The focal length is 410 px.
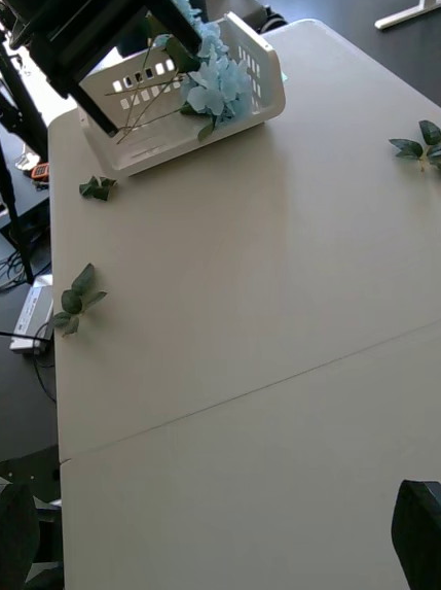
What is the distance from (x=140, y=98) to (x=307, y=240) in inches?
22.44

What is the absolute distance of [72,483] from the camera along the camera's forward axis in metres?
0.458

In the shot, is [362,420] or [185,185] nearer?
[362,420]

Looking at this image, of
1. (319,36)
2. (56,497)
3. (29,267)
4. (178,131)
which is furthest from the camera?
(29,267)

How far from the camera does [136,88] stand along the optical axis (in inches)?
34.92

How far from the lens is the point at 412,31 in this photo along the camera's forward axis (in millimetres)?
2175

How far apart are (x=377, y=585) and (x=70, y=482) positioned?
0.330 meters

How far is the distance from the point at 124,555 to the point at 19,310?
1422 mm

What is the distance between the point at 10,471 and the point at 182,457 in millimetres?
1026

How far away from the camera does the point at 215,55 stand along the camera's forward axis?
706 millimetres

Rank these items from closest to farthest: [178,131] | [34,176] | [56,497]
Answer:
[178,131] → [56,497] → [34,176]

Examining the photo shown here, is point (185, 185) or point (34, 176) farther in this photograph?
point (34, 176)

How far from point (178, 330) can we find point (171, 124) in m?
0.506

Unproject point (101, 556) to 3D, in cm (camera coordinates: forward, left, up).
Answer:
(40.9, 12.3, -27.0)

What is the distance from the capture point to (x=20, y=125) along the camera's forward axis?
1.048 m

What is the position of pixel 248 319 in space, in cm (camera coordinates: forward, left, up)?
(53.9, -3.7, -3.3)

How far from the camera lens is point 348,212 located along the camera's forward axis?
611 millimetres

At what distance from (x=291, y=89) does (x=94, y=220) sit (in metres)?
0.493

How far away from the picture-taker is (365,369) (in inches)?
18.42

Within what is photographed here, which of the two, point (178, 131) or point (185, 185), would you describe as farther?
point (178, 131)

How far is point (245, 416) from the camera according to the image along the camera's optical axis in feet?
1.525

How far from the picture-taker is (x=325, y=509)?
395mm

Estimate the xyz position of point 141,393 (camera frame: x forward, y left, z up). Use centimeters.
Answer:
(50.8, 10.0, -12.5)
